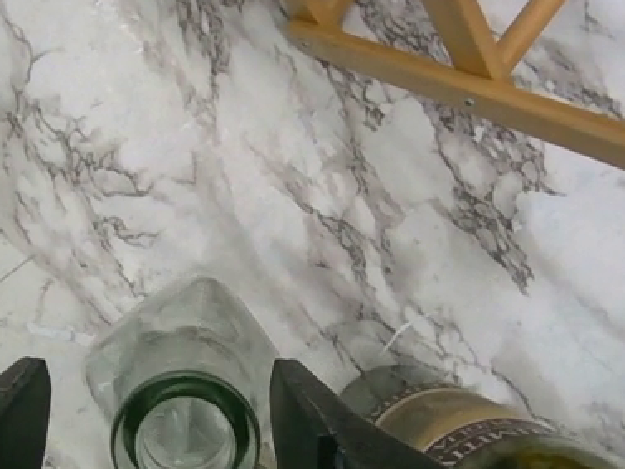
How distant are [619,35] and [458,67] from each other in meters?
0.156

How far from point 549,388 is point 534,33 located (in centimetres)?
19.7

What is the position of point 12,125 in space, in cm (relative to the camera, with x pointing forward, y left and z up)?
(37.8, 16.4, 6.1)

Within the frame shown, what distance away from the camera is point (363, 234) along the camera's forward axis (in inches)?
16.07

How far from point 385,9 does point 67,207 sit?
0.206 meters

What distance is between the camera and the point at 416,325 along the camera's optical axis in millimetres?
411

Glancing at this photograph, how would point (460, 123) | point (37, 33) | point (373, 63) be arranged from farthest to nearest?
1. point (460, 123)
2. point (37, 33)
3. point (373, 63)

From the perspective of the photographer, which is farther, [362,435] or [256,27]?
[256,27]

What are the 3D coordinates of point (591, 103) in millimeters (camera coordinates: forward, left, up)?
(432, -150, 71)

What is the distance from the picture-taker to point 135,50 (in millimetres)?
391

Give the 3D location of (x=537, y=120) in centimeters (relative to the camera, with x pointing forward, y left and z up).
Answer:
(30.5, -8.6, 4.4)

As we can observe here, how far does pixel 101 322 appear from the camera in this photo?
38.3 centimetres

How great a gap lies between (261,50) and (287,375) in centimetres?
30.0

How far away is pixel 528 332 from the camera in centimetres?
42.2

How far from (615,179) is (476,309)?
0.105 m

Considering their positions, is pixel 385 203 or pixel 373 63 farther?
pixel 385 203

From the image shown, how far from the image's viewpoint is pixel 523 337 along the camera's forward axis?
1.382 feet

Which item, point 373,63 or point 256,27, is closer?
point 373,63

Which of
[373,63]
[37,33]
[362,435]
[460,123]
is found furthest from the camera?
[460,123]

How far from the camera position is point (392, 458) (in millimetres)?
94

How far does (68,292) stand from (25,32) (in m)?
0.145

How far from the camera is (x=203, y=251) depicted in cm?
39.3

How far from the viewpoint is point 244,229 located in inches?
15.65
